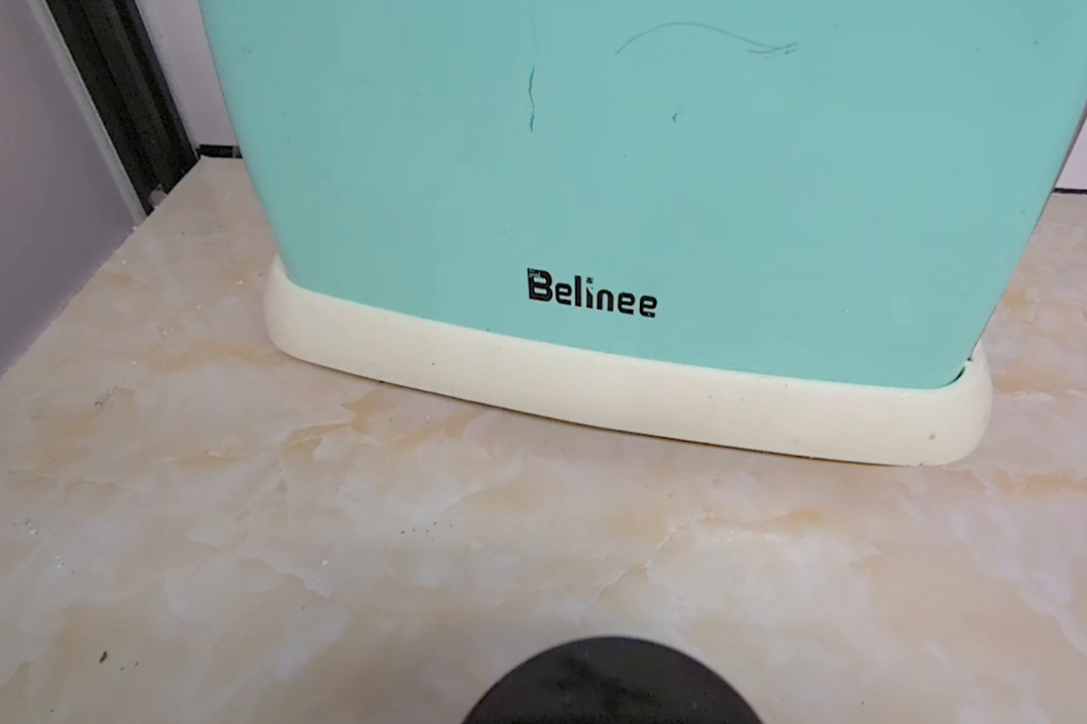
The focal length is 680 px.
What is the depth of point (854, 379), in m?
0.218
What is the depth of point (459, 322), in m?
0.230
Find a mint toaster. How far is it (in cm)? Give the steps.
Location: (626, 119)
Edge pixels: (246, 161), (1064, 161)
Size in pixels = 1064 - 246 = 818 px
True size ~ 23.1 cm
Distance = focal length * true size / size in pixels = 680 * 23.1 / 818 = 19.2 cm
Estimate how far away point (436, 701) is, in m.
0.185
